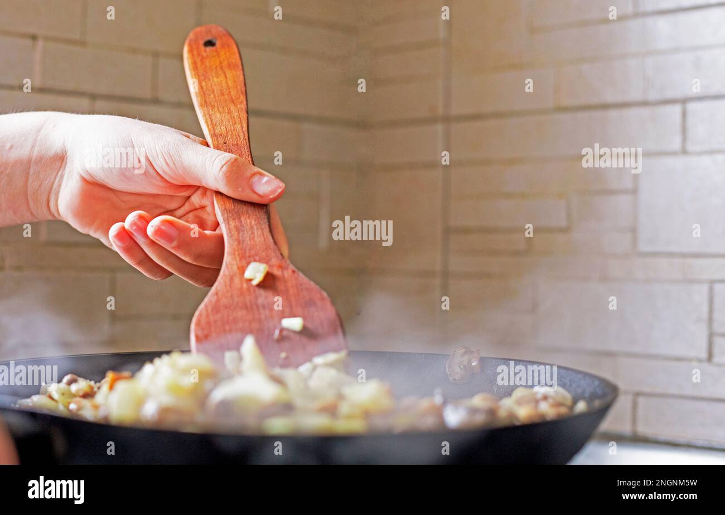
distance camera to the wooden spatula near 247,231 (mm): 724
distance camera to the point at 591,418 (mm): 572
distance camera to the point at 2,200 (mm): 836
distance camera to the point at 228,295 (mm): 671
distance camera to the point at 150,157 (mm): 779
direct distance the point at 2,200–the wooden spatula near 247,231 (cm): 21.6
